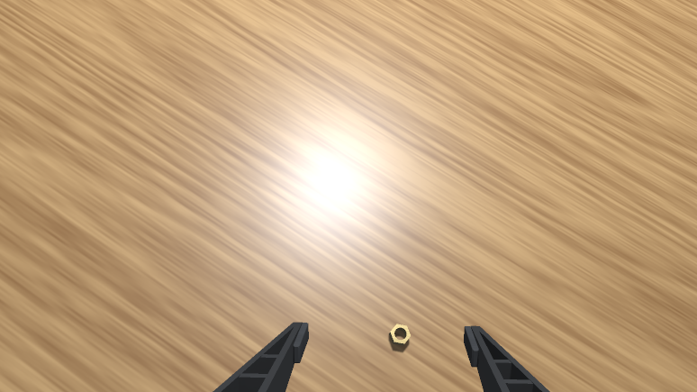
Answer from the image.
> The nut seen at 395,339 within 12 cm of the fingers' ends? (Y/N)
Y
